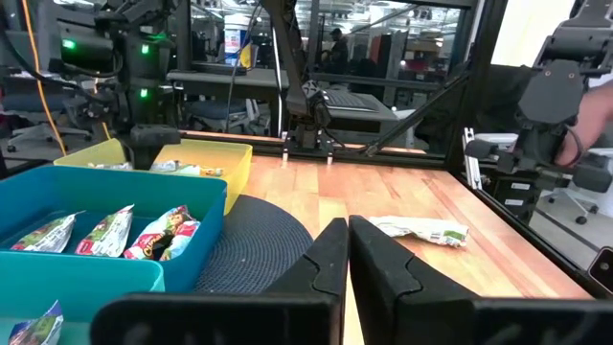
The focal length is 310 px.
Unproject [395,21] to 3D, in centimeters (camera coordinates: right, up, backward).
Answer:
(97.6, 175.3, -350.2)

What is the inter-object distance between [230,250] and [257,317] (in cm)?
37.3

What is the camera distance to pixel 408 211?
543 mm

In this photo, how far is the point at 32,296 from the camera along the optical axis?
25.9 centimetres

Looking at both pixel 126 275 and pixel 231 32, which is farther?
pixel 231 32

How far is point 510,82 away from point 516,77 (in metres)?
0.04

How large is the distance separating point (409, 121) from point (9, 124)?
4.50 m

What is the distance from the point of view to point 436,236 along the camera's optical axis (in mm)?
436

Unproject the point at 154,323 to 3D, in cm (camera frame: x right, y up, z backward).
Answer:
(-1.8, -1.7, -3.6)

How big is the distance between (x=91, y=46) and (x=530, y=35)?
351.7 centimetres

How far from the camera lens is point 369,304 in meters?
0.08

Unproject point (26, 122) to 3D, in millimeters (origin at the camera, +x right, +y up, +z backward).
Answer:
(-3226, 612, -3497)

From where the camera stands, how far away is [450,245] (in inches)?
17.54

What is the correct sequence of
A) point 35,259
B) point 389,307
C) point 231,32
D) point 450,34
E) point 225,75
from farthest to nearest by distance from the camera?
point 450,34 > point 231,32 > point 225,75 > point 35,259 > point 389,307

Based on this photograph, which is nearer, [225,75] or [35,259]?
[35,259]

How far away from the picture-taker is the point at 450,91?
71.4 centimetres

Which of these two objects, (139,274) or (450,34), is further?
(450,34)

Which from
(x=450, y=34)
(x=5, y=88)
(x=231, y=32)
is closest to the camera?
(x=231, y=32)

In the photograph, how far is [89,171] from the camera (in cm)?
42.1

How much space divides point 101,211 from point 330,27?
349.9 centimetres

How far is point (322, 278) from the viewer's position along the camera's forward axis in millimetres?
62

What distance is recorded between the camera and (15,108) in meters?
2.75

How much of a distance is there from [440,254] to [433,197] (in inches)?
8.10
